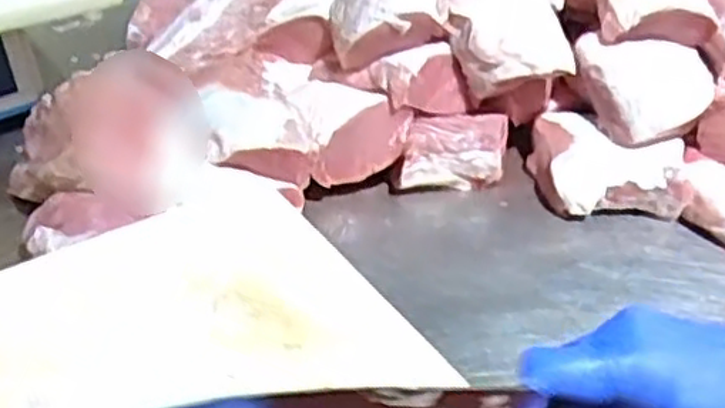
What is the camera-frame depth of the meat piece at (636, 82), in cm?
95.8
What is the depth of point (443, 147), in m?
0.908
